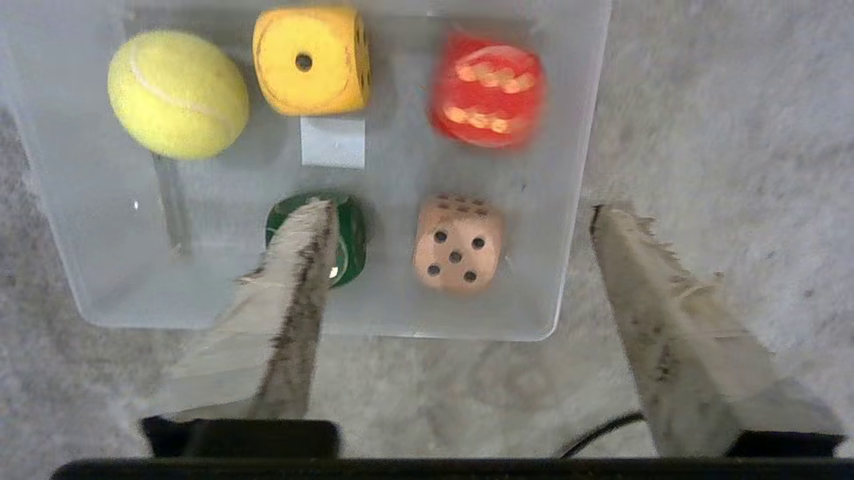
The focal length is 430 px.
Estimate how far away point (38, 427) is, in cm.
37.4
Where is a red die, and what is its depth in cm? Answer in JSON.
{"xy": [487, 90], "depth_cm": 22.4}
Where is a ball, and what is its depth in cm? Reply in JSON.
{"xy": [177, 93], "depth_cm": 22.0}
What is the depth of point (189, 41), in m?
0.226
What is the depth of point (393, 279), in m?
0.293
